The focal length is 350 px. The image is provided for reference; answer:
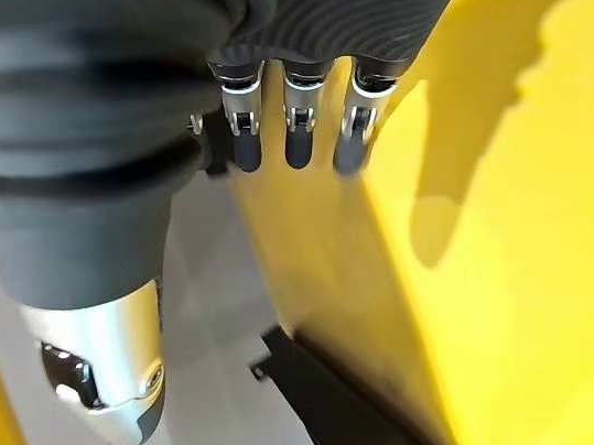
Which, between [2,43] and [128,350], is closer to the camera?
[2,43]

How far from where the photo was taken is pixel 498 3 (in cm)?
14.3

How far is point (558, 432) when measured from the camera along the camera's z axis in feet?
0.493

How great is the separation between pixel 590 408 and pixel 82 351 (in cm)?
18.6

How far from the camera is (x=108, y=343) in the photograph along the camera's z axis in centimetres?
7.5

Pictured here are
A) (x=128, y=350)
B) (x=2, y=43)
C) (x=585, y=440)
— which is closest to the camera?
(x=2, y=43)

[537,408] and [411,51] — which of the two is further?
[537,408]

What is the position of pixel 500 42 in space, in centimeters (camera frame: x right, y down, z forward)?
(8.3, -7.4, 14.7)

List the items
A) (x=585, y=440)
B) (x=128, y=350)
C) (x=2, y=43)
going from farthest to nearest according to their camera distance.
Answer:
(x=585, y=440), (x=128, y=350), (x=2, y=43)

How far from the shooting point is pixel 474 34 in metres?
0.148

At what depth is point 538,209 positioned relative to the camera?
0.152 m

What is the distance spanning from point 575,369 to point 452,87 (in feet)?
0.423

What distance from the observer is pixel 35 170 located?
1.81 inches

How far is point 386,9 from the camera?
80mm

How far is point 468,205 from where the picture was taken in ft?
0.528

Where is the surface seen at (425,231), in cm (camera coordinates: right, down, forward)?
(6.0, 0.4, 16.7)

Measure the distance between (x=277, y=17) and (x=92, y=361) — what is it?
0.289ft

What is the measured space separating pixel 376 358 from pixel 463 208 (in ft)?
0.341

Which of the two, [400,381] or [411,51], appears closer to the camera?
[411,51]

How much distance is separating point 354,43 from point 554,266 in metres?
0.128

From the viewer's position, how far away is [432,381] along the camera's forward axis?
6.73 inches

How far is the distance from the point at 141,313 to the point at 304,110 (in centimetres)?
10.9

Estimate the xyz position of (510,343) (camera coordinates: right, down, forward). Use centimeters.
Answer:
(9.4, 5.3, 15.9)
